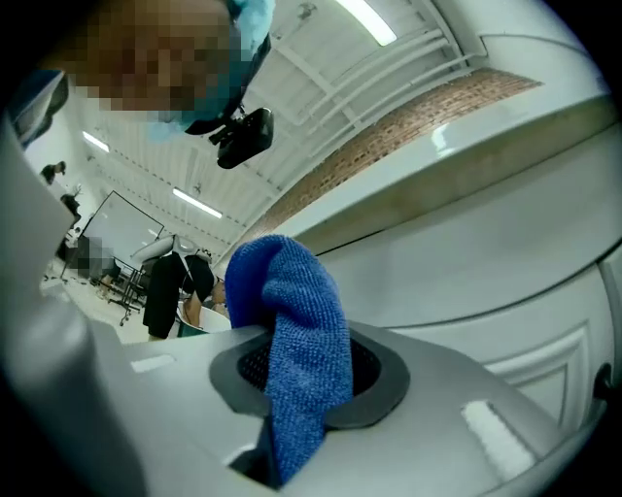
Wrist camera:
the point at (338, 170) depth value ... 50 inches.
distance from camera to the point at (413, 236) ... 5 inches.
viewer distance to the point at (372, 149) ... 40 inches.
